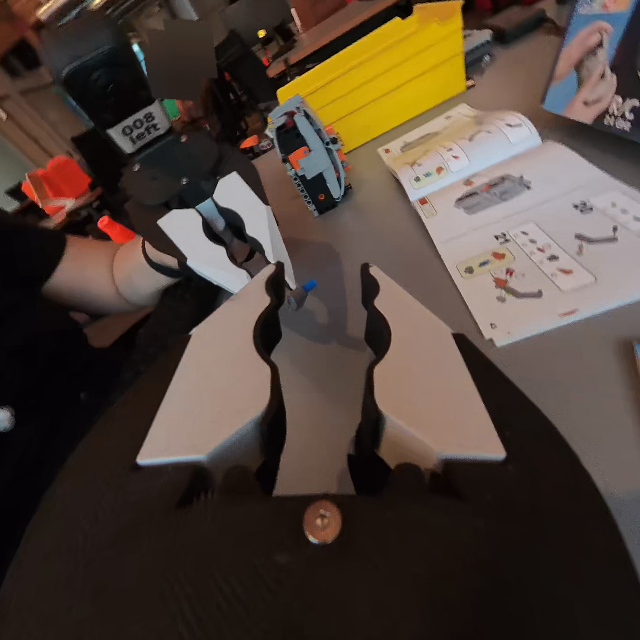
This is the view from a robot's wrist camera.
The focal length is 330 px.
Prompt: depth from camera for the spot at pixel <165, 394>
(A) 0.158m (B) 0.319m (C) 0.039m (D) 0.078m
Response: (D) 0.078m

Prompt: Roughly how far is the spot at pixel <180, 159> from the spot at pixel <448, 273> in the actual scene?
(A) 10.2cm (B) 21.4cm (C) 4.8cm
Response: (B) 21.4cm

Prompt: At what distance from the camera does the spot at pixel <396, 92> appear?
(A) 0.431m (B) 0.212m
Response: (A) 0.431m

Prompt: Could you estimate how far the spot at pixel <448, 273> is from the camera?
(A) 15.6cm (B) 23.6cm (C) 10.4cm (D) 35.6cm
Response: (B) 23.6cm

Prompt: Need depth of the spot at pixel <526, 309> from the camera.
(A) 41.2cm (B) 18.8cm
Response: (B) 18.8cm

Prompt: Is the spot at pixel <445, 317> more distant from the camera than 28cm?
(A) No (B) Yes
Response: (A) No

